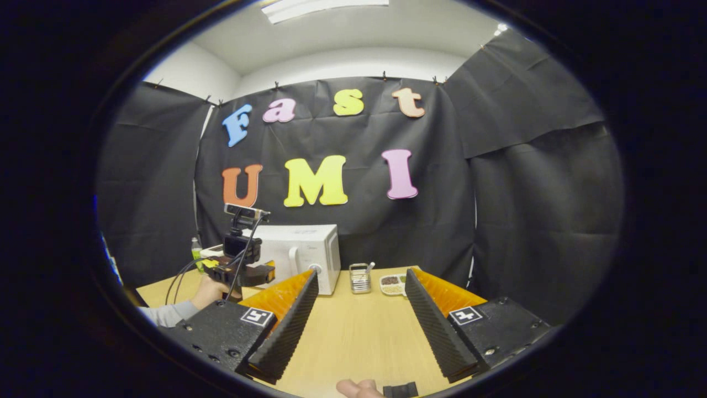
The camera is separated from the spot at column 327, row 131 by 0.93 m.
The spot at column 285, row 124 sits 0.94 m from the camera.
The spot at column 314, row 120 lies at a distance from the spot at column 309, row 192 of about 0.50 m.
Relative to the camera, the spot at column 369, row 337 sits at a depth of 0.35 m.
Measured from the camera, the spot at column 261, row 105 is 0.94 m away.
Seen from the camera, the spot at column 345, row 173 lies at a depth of 0.94 m.
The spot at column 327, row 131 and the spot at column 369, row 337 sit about 1.07 m from each other.
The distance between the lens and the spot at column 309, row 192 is 0.96 m.
